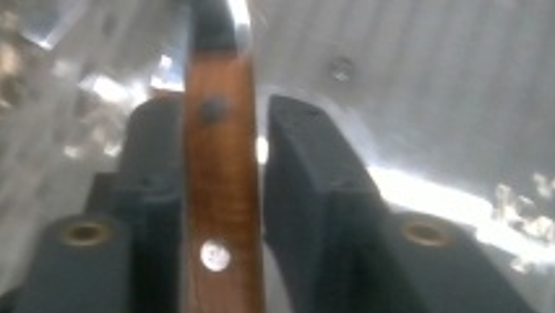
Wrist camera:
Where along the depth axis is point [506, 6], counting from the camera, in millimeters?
Approximately 198 mm.

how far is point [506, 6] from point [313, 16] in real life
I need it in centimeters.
About 6.2 cm, straight-line.

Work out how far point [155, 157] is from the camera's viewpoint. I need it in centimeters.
7.8 cm or so.

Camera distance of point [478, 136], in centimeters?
18.8 cm or so.

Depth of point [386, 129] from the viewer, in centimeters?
It's about 18.8 cm away.

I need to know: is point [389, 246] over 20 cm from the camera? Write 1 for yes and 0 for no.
0

